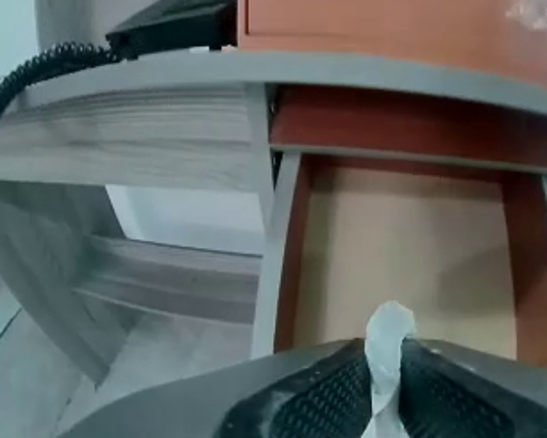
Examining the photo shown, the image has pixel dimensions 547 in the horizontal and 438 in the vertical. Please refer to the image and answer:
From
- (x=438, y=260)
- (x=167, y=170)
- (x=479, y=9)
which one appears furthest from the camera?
(x=167, y=170)

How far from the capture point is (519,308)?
144mm

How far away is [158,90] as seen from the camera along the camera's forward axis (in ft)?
0.562

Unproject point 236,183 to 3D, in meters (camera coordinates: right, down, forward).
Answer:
(-0.026, -0.025, 0.197)

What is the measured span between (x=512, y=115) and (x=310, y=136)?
5.67 inches

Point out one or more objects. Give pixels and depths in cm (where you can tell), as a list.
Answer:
- open wooden drawer (412, 254): 18.9 cm
- coiled cord (22, 77)
- knob (531, 9): 6.3 cm

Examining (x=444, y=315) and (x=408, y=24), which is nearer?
(x=408, y=24)

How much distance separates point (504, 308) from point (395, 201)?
0.421ft

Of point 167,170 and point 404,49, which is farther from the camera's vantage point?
point 167,170

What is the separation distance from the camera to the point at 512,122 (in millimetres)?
127

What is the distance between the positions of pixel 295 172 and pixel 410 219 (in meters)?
0.102

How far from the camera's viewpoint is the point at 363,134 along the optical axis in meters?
0.154

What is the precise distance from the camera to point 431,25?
85mm

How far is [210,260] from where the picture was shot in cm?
66.7

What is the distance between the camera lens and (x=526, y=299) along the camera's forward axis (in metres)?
0.137

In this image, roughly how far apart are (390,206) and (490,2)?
16.2 centimetres

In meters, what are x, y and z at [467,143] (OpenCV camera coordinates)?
(0.117, -0.048, 0.134)

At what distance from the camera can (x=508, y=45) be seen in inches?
3.04
